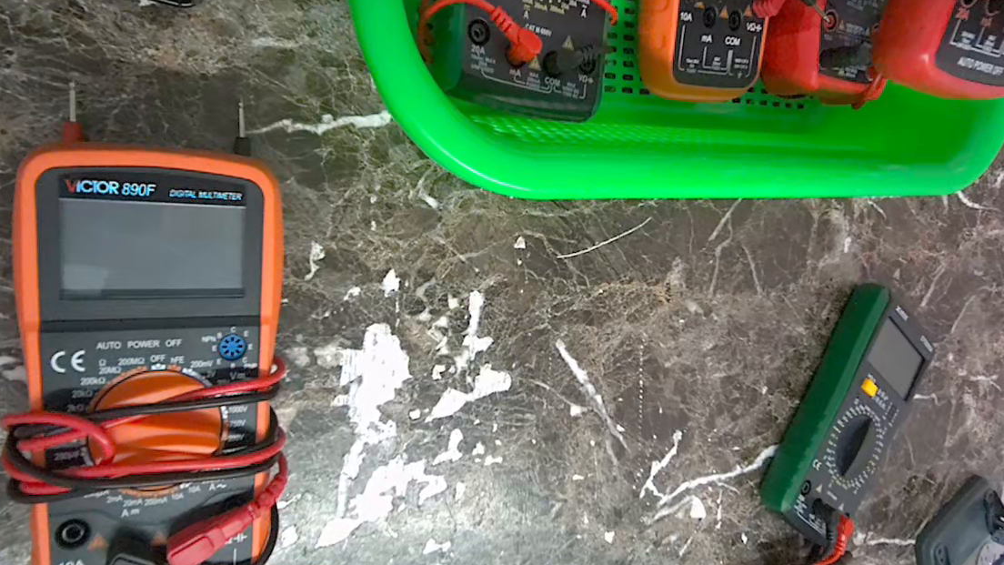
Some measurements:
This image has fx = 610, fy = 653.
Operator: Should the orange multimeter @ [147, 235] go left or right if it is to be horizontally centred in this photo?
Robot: right
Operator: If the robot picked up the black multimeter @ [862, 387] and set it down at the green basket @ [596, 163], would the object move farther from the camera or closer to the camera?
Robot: closer
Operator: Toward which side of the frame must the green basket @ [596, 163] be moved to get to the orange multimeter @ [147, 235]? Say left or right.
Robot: left
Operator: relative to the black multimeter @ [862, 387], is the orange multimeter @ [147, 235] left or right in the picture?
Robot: left
